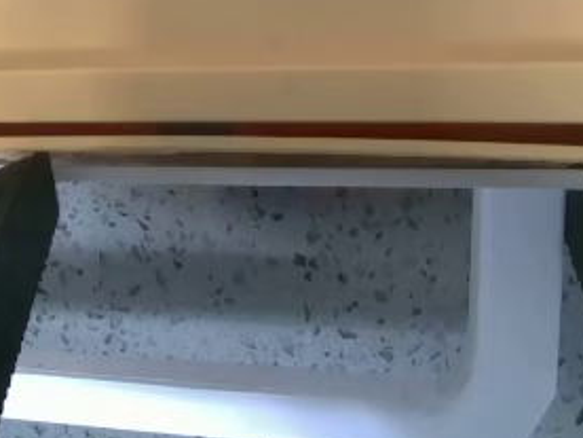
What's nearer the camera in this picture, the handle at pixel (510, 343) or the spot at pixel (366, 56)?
the spot at pixel (366, 56)
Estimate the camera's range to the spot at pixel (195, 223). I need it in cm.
17.8cm
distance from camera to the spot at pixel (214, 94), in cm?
9.9cm
